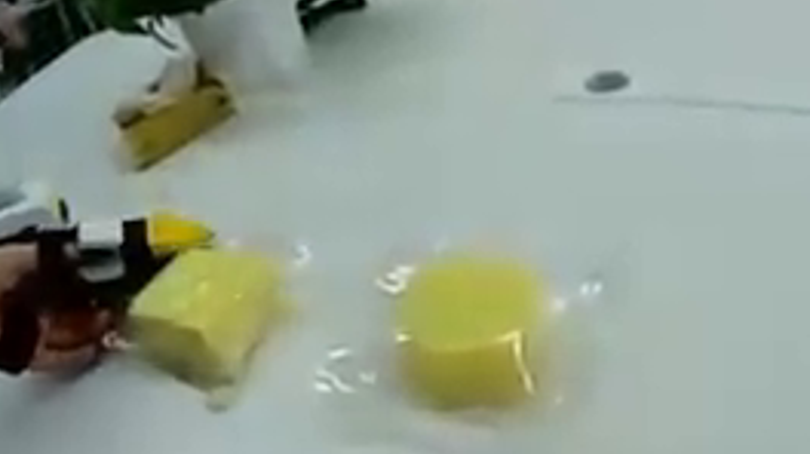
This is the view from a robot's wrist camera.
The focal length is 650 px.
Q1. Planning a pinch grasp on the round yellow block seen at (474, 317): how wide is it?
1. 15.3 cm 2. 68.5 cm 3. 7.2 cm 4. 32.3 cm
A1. 3.

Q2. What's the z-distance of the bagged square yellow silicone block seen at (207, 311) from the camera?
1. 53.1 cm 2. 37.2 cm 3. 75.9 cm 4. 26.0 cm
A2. 2.

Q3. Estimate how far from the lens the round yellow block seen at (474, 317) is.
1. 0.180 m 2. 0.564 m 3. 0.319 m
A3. 3.

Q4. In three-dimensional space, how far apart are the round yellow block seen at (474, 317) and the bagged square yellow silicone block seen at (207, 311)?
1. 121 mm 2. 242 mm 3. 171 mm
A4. 3.

